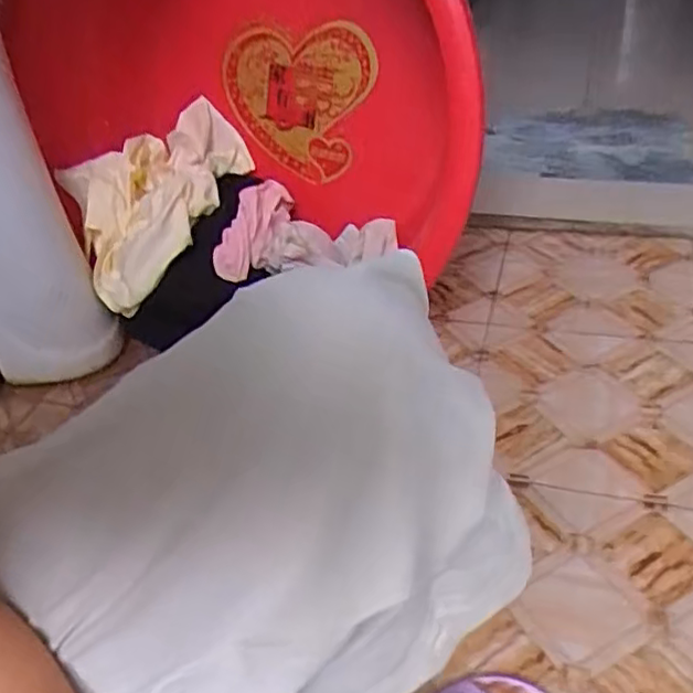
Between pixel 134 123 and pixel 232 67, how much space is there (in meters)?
0.234

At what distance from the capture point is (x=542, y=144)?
1462 mm

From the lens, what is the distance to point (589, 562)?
73.5cm

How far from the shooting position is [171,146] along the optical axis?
3.391ft

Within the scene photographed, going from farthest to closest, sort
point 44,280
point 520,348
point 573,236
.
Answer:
point 573,236 > point 520,348 > point 44,280

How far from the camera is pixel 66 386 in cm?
99.7

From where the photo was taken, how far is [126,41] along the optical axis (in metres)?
1.120

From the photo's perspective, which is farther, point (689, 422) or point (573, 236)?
point (573, 236)

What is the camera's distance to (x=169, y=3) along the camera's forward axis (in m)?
1.055

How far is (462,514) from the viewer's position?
314 mm

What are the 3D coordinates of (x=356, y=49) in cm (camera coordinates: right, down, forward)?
(1.4, -38.4, 90.6)

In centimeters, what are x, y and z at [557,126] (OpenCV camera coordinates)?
(43.6, -45.5, 144.8)

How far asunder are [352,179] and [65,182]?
40.8 cm

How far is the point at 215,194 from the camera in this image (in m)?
0.951

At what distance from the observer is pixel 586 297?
1.077 metres

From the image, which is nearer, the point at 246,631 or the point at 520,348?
the point at 246,631

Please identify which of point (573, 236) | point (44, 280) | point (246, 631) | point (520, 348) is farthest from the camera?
point (573, 236)

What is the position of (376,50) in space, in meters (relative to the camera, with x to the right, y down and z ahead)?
(0.038, -0.373, 0.883)

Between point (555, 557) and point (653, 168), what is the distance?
3.260 feet

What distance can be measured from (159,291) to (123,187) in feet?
0.534

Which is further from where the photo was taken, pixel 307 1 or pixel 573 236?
pixel 573 236

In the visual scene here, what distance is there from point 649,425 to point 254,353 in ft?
2.321

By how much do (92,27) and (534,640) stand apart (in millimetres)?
1083
